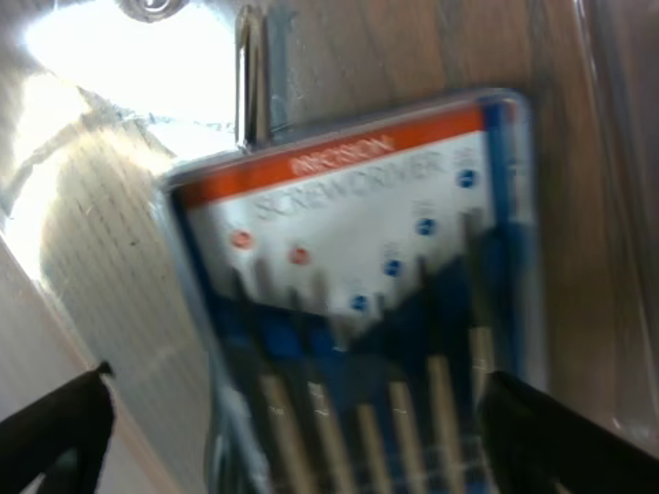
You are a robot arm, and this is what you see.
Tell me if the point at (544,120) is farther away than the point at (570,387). No
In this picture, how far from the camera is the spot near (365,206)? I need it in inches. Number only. 4.0
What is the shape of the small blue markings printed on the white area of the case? The small blue markings are round.
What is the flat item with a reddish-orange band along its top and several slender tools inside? It is a precision screwdriver set in a case.
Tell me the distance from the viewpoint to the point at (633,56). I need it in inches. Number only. 3.8
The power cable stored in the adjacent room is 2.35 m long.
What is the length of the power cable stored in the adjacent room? The power cable is 2.35 m long.
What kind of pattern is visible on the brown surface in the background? A wood grain pattern
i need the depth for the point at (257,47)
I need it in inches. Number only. 4.0
